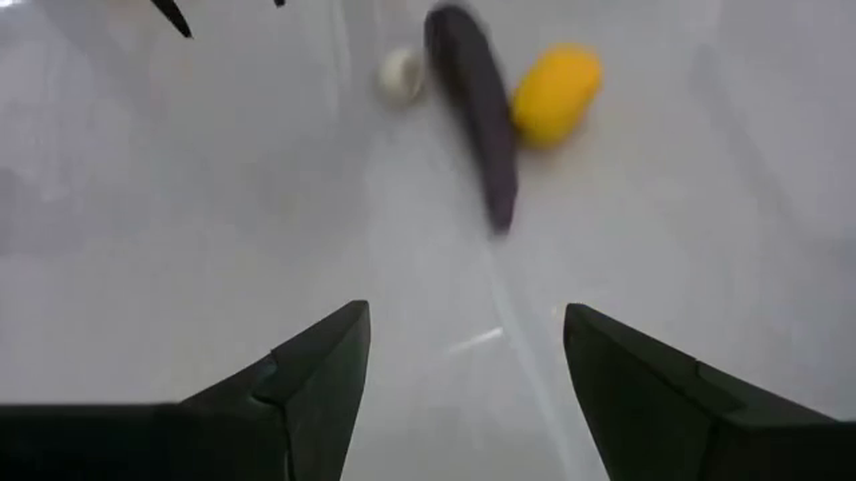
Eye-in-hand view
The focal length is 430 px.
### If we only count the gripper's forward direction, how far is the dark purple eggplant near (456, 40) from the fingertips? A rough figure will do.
about 21 cm

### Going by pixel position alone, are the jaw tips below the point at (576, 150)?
yes

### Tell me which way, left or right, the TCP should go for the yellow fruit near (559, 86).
right

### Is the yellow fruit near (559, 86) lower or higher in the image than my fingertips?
higher

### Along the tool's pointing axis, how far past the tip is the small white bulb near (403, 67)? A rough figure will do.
about 21 cm

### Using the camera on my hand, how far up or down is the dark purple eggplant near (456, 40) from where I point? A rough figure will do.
up by 8 cm

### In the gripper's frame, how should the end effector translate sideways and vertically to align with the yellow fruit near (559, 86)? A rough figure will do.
right by 7 cm / up by 5 cm

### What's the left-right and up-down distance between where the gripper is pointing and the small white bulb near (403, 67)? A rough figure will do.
left by 3 cm / up by 6 cm

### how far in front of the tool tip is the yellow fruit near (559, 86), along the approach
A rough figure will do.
about 17 cm

